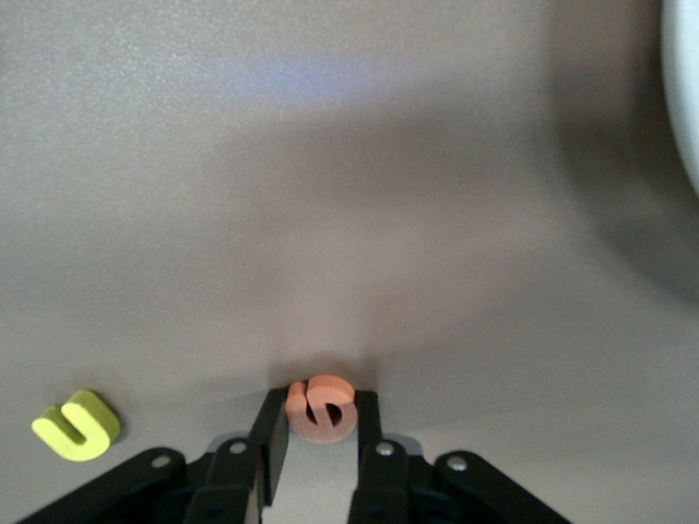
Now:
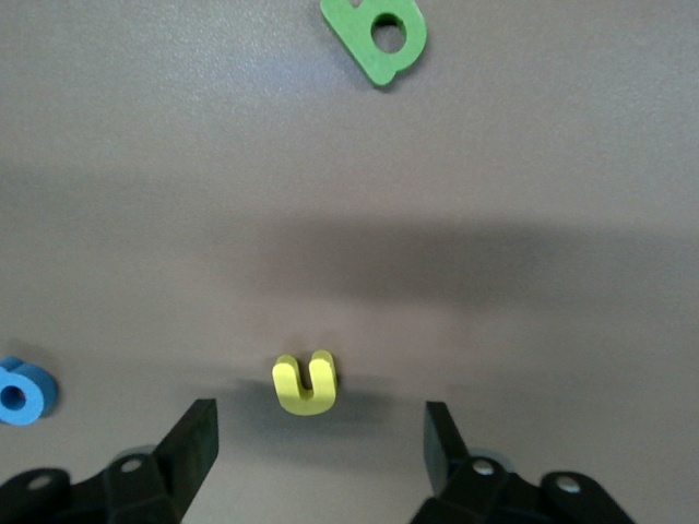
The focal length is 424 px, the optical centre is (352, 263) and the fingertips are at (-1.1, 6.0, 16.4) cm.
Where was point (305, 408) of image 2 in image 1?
[85, 452]
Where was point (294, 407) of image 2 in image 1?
[75, 455]
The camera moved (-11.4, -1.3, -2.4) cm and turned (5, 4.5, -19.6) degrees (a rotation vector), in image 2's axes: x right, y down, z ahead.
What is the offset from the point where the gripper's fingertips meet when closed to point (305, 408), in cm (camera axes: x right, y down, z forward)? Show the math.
Match in image 1: (85, 452)
Lens distortion: small
With the camera's turn undone = (85, 452) rotated by (-5, -4.5, 19.6) degrees = (-35, 392)
Shift in x = -35 - 305 = -340 px
Pixels from centre = -35 - 352 = -387 px
Depth = (focal length * move right - pixels from centre * move ahead) / shift = (424 * (-11.4) - (-387) * (-2.4)) / (-340) = (-4833.6 - 928.8) / (-340) = -5762.4 / (-340) = 16.9 cm
Right of the camera = (x - centre x) * depth / focal length = (305 - 352) * 16.9 / 424 = -1.9 cm
Down from the camera = (y - centre y) * depth / focal length = (408 - 263) * 16.9 / 424 = 5.8 cm
From the fingertips = (right, down, depth) - fingertips = (-1.9, 5.8, 16.9) - (-1.1, 6.0, 16.4) = (-0.8, -0.2, 0.5) cm
Between the fingers? maybe
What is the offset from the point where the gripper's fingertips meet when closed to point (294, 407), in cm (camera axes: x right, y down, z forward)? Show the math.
Match in image 1: (75, 455)
Lens distortion: small
With the camera's turn undone = (75, 455) rotated by (-5, -4.5, 19.6) degrees = (-47, 392)
Shift in x = -47 - 294 = -341 px
Pixels from centre = -47 - 352 = -399 px
Depth = (focal length * move right - pixels from centre * move ahead) / shift = (424 * (-11.4) - (-399) * (-2.4)) / (-341) = (-4833.6 - 957.6) / (-341) = -5791.2 / (-341) = 17.0 cm
Right of the camera = (x - centre x) * depth / focal length = (294 - 352) * 17.0 / 424 = -2.3 cm
Down from the camera = (y - centre y) * depth / focal length = (407 - 263) * 17.0 / 424 = 5.8 cm
From the fingertips = (right, down, depth) - fingertips = (-2.3, 5.8, 17.0) - (-1.1, 6.0, 16.4) = (-1.2, -0.2, 0.6) cm
Between the fingers? maybe
